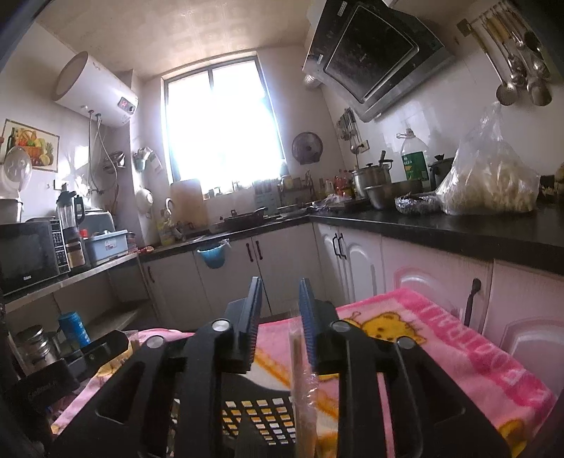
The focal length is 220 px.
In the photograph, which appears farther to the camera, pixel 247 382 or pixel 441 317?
pixel 441 317

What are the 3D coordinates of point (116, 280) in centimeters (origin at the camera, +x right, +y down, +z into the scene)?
(-128.1, 37.8, 129.8)

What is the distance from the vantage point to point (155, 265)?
133.7cm

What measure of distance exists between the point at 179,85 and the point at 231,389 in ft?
9.01

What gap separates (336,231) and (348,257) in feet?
0.47

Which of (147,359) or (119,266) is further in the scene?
(119,266)

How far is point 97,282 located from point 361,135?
90.34 inches

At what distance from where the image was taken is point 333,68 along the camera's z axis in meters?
1.02

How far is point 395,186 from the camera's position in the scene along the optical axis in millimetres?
711

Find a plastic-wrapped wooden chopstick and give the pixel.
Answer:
(300,370)

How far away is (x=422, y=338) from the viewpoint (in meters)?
0.28

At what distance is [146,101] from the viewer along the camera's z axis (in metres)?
1.71

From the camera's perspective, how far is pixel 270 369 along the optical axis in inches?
12.81

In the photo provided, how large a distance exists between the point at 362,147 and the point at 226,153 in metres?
1.25

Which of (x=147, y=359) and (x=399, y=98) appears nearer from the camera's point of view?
(x=147, y=359)

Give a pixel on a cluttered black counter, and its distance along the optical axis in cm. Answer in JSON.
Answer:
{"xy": [458, 229], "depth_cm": 27.3}

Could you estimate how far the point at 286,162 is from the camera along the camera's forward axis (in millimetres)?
1904

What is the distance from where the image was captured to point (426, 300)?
386 millimetres

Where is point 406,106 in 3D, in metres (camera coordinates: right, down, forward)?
(0.690, -0.684, 0.887)
